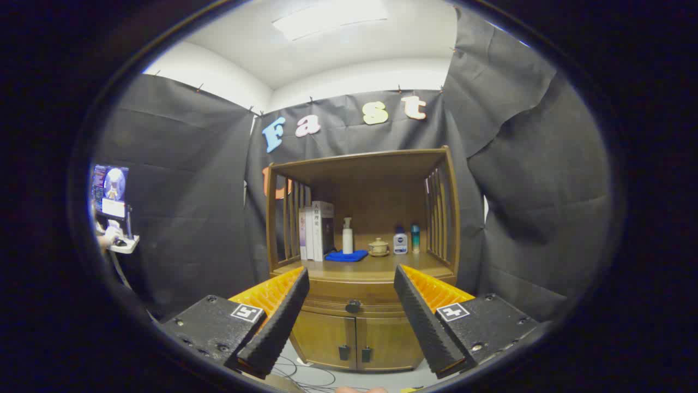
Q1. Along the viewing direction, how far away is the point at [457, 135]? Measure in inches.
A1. 40.4 in

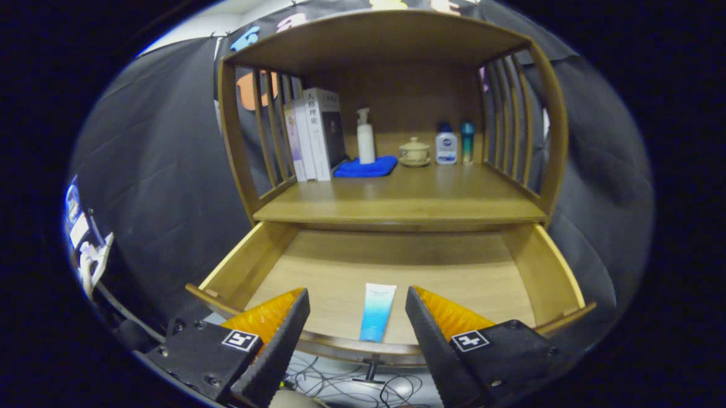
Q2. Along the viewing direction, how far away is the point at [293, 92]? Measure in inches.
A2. 17.8 in

